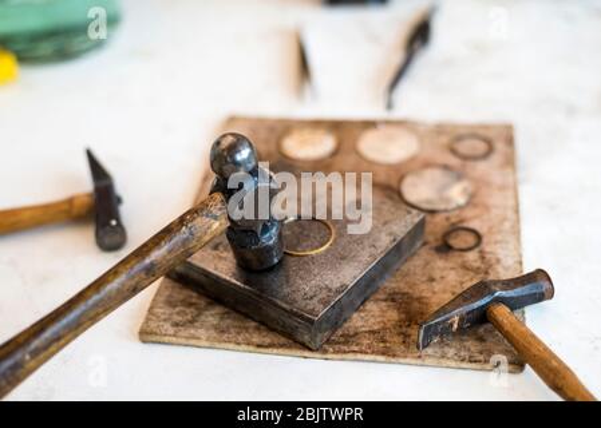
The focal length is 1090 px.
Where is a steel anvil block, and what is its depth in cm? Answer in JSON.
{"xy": [312, 277], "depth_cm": 62.4}
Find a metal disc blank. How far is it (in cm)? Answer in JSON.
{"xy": [435, 189], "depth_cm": 72.4}
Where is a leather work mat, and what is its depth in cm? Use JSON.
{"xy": [402, 286], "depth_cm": 64.8}
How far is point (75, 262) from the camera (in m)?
0.692
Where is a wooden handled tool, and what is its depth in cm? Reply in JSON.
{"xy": [509, 327], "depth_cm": 59.1}
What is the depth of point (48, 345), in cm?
53.9
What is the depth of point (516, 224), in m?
0.689
